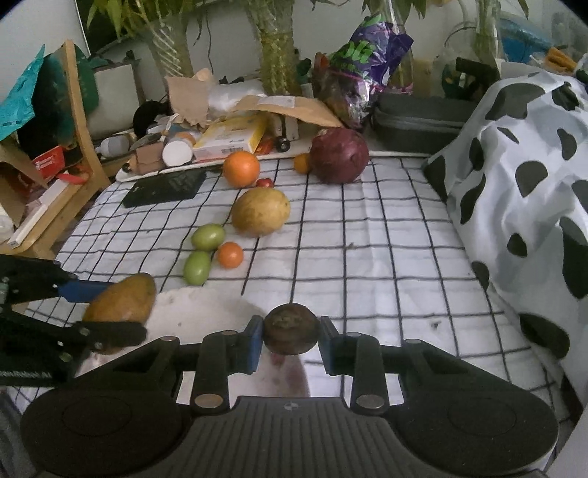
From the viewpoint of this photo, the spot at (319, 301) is 236 millimeters away.
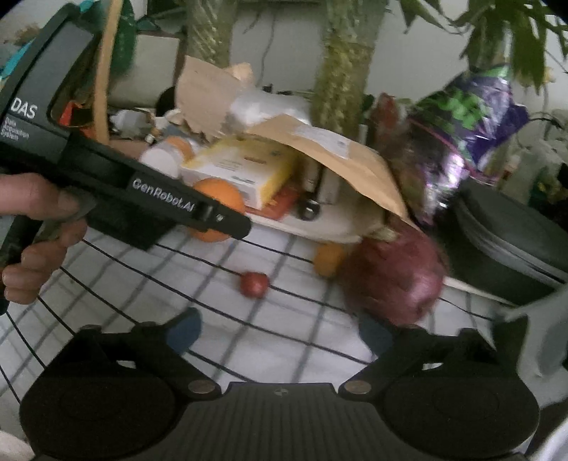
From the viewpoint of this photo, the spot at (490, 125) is 192 millimeters away.
